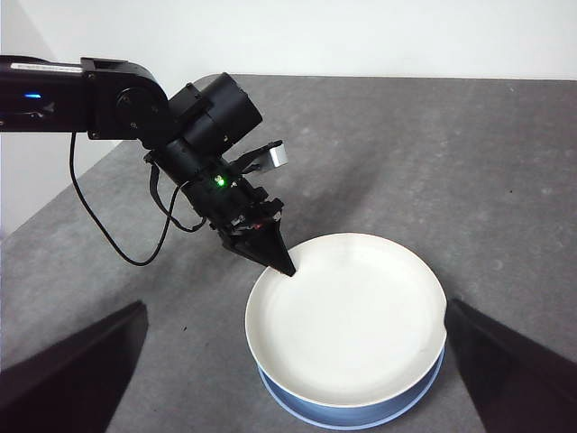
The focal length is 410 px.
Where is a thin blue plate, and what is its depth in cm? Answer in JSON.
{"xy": [327, 417], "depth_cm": 37.3}
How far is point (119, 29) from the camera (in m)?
1.128
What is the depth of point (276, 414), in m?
0.411
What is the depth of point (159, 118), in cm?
36.0
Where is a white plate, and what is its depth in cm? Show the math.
Pixel: (345, 333)
Edges: (345, 234), (345, 406)
Apparent span = 406 - 234 = 172 px
Physical span ≈ 18.6 cm
Distance = focal length * physical span / apparent span = 410 * 18.6 / 172 = 44.3 cm
